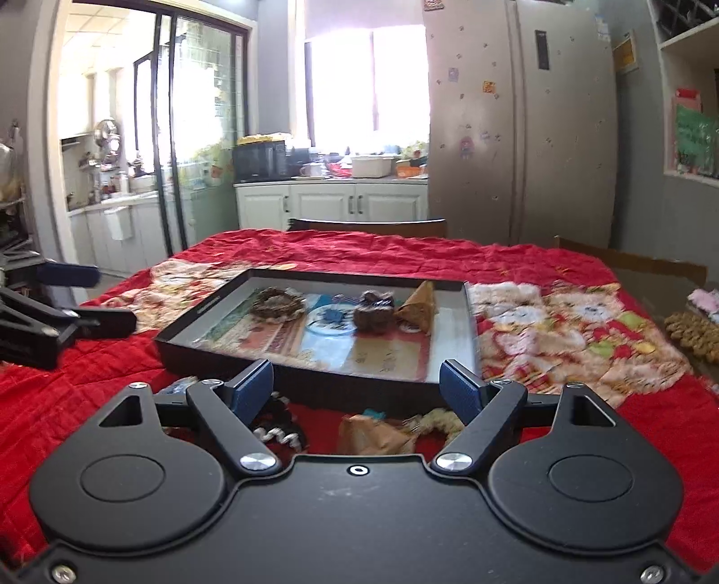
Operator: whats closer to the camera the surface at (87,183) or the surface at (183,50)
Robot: The surface at (183,50) is closest.
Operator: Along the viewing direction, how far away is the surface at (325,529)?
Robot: The camera is 40 mm from the surface at (325,529).
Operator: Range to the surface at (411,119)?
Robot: The depth is 2115 mm.
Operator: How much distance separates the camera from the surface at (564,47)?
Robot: Somewhere near 999 mm.
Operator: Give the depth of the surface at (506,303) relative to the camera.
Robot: It's 438 mm away.
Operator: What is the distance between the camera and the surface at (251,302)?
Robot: I'd estimate 457 mm.
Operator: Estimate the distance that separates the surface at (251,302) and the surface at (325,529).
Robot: Approximately 441 mm.
